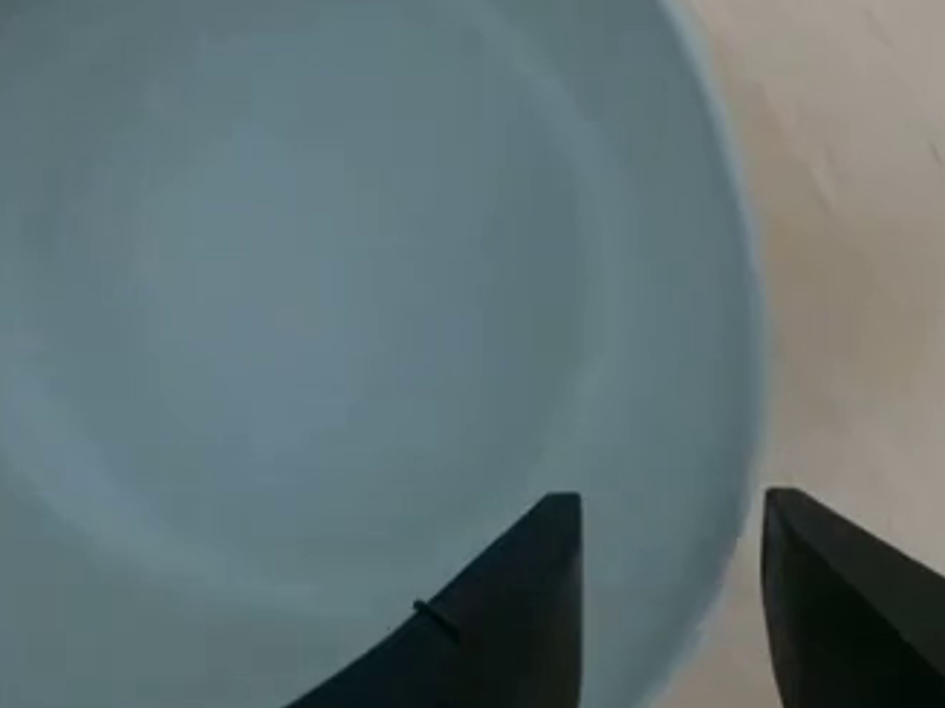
- From fingertips to the plate located at (200, 232), what's the distance? Answer in inches. Tell me briefly.
- It's 4.1in.
